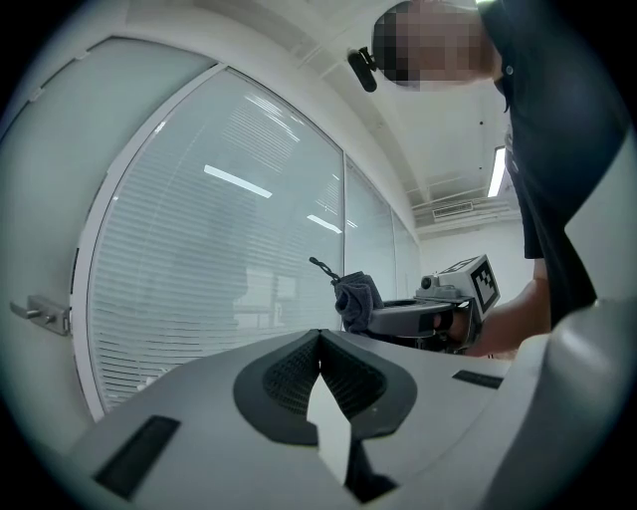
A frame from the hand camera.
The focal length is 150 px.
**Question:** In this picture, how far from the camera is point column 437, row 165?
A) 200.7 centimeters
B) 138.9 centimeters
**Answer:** A

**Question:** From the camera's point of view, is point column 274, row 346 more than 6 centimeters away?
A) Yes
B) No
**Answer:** A

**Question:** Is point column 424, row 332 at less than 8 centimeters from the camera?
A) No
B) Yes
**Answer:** A

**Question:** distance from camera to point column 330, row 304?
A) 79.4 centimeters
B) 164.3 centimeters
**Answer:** A

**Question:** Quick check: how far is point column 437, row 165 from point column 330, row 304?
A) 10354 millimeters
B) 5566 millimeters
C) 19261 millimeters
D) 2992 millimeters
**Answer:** D

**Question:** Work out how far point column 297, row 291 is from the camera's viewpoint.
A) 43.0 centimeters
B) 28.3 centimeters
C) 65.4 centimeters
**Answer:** C

